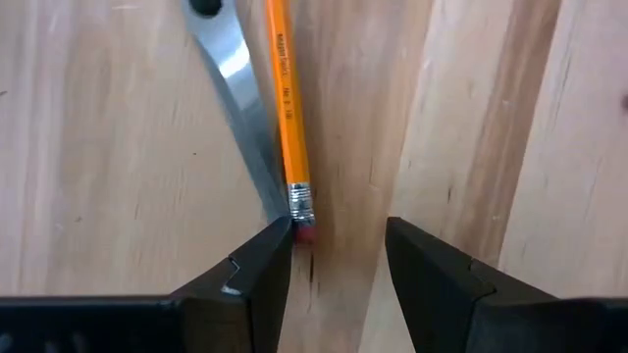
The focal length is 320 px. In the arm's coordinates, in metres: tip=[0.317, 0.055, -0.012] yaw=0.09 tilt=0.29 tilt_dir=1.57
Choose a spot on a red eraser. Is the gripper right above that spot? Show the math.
Red eraser: pixel (306, 230)
Going straight down, the gripper lands at: (342, 229)
Gap right in the image ~ -0.013 m
Gap up in the image ~ 0.001 m
Image right, in the arm's axes = (cos(yaw), sin(yaw)) = (cos(0.09), sin(0.09)) = (0.996, 0.090)
Image up, in the arm's axes = (-sin(yaw), cos(yaw)) = (-0.090, 0.996)
Move = gap right * image right + gap up * image up = -0.013 * (0.996, 0.090) + 0.001 * (-0.090, 0.996) = (-0.013, 0.000) m
New position = tip + move = (0.317, 0.055) + (-0.013, 0.000) = (0.304, 0.055) m
Length of the move = sqrt((-0.013)**2 + 0.000**2) = 0.013 m
Lined up (within 0.02 m)? 0.013 < 0.02, so yes
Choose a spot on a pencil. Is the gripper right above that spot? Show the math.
Pencil: pixel (278, 21)
Going straight down, the gripper lands at: (342, 229)
Gap right in the image ~ -0.022 m
Gap up in the image ~ 0.069 m
Image right, in the arm's axes = (cos(yaw), sin(yaw)) = (cos(0.09), sin(0.09)) = (0.996, 0.090)
Image up, in the arm's axes = (-sin(yaw), cos(yaw)) = (-0.090, 0.996)
Move = gap right * image right + gap up * image up = -0.022 * (0.996, 0.090) + 0.069 * (-0.090, 0.996) = (-0.028, 0.067) m
New position = tip + move = (0.317, 0.055) + (-0.028, 0.067) = (0.289, 0.122) m
Length of the move = sqrt((-0.028)**2 + 0.067**2) = 0.073 m
Lined up (within 0.02 m)? 0.073 >= 0.02, so no
